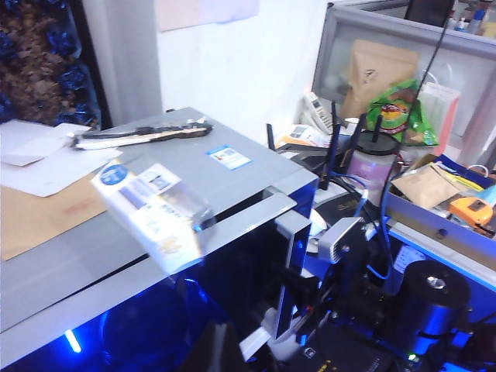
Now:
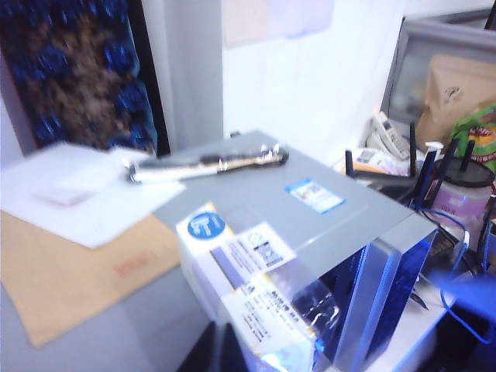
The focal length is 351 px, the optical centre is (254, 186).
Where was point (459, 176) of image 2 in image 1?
[370, 146]
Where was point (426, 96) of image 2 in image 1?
[350, 77]
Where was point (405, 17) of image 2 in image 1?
[333, 4]
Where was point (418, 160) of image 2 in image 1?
[341, 133]
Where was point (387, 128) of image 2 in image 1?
[316, 106]
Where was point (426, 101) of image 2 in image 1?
[350, 82]
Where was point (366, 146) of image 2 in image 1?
[300, 123]
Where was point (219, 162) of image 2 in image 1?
[152, 132]
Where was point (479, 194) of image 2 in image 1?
[385, 161]
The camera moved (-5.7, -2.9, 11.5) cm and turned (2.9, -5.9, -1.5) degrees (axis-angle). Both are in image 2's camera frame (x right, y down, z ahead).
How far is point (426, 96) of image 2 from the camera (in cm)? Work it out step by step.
Same point in image 1: (350, 77)
Lens distortion: small
Without the rotation = (350, 77) rotated by (-2.9, 5.9, 1.5) degrees = (391, 96)
Parallax in x = 391 - 426 = -35 px
Pixels from centre = 391 - 254 = 137 px
Depth = (focal length · move right - pixels from centre · move ahead) / parallax = (351 · (-5.7) - 137 · 11.5) / (-35) = (-2000.7 - 1575.5) / (-35) = -3576.2 / (-35) = 102.2 cm
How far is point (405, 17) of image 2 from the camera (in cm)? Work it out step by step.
Same point in image 1: (333, 4)
Lens distortion: small
Without the rotation = (333, 4) rotated by (-2.9, 5.9, 1.5) degrees = (374, 24)
Parallax in x = 374 - 405 = -31 px
Pixels from centre = 374 - 254 = 120 px
Depth = (focal length · move right - pixels from centre · move ahead) / parallax = (351 · (-5.7) - 120 · 11.5) / (-31) = (-2000.7 - 1380) / (-31) = -3380.7 / (-31) = 109.1 cm
